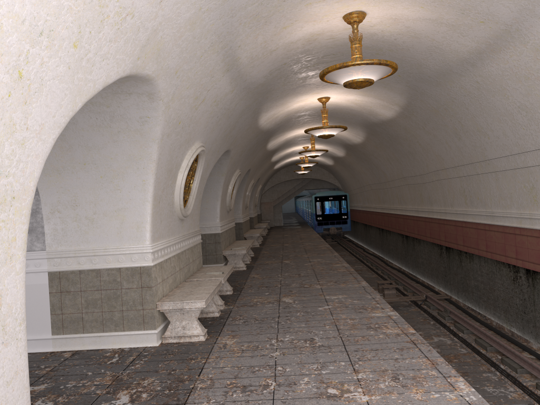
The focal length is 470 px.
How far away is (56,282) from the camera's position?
5721 millimetres

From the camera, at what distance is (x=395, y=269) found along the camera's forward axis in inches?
650

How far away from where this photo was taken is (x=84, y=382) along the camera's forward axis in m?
4.58

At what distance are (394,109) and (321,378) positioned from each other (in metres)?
7.71

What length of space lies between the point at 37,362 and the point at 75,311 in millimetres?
677

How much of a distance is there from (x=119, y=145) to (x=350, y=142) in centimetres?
1265

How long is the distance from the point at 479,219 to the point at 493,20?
499 cm

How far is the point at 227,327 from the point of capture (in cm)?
633

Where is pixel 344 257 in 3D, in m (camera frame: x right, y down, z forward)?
(3.51, 2.59, 22.17)

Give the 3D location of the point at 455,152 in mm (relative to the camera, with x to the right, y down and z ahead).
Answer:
(3888, -1045, 9808)

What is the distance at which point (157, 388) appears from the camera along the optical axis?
170 inches

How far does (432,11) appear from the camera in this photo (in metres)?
5.77

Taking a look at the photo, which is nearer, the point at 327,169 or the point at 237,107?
the point at 237,107

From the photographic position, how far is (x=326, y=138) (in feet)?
35.8

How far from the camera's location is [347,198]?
27.3 metres

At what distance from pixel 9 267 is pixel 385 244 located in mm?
17734

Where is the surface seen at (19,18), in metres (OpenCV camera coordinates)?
(-1.26, -0.92, 2.34)

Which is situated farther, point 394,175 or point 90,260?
point 394,175

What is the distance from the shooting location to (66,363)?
522 centimetres

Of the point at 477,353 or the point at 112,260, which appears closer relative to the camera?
the point at 112,260

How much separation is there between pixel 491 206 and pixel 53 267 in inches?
299

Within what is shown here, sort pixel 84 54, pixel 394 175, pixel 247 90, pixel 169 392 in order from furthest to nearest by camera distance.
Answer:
pixel 394 175 → pixel 247 90 → pixel 169 392 → pixel 84 54

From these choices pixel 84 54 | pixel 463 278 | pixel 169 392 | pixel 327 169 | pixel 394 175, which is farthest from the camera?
pixel 327 169
